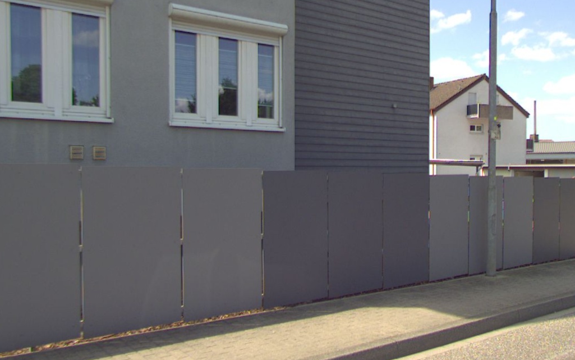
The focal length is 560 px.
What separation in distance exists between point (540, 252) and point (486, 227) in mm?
1688

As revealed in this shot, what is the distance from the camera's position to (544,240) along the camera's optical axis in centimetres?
918

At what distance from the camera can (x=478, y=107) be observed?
156 feet

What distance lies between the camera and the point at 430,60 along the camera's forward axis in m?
11.8

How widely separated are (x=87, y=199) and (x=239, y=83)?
11.7 ft

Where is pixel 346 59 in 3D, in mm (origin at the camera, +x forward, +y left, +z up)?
(10454, -1120, 2194)

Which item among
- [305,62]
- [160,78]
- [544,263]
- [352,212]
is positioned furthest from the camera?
[305,62]

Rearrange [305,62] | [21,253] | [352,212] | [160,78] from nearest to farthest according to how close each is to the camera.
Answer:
[21,253] → [352,212] → [160,78] → [305,62]

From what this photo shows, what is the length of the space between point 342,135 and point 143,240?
596 cm

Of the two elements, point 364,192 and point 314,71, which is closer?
point 364,192

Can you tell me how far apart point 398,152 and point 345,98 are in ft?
5.62

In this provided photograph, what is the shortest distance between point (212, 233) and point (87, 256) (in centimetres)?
119

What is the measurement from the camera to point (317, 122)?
10.1 m

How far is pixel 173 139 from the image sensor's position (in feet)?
23.8

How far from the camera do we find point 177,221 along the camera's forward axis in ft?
17.3

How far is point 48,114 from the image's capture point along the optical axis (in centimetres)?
643

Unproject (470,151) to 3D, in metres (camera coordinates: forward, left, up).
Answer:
(49.20, -16.60, 2.51)

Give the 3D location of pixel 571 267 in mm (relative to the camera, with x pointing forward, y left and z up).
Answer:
(8720, -4598, -1366)

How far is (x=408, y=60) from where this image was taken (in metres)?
11.4

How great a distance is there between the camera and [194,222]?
536 cm

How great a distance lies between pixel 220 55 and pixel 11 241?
4044mm

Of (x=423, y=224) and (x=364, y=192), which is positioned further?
(x=423, y=224)

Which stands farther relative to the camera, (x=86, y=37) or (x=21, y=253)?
(x=86, y=37)
